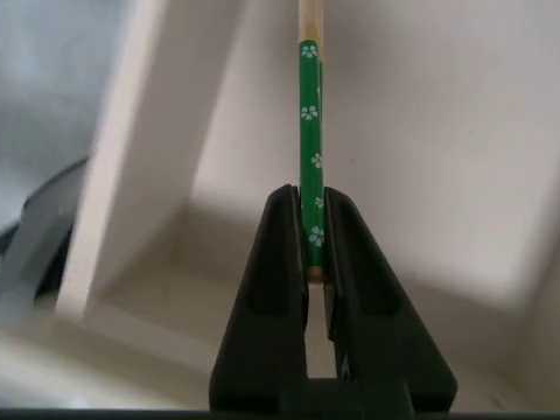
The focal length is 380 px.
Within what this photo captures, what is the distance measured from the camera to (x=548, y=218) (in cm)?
31.8

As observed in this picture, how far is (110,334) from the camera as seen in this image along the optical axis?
0.240 meters

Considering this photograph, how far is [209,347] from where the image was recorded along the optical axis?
25.2cm

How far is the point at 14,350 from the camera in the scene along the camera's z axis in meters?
0.210

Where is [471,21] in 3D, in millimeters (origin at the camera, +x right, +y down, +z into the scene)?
(160, -157, 316)

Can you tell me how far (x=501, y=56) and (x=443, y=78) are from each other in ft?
0.160

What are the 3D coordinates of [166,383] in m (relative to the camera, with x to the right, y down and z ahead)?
(-0.065, 0.099, 0.218)

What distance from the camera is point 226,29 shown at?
0.319 metres

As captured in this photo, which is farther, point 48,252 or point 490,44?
point 48,252

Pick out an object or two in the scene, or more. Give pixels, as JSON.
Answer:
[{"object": "chopstick", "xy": [309, 140]}]

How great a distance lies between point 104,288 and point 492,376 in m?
0.327

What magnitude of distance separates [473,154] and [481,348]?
171mm

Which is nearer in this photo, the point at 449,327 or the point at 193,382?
the point at 193,382

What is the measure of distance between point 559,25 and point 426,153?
0.478 ft

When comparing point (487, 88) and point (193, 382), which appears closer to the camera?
point (193, 382)

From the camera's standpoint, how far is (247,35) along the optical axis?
336mm

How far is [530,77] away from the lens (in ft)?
1.038

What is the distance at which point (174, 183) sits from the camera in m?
0.323
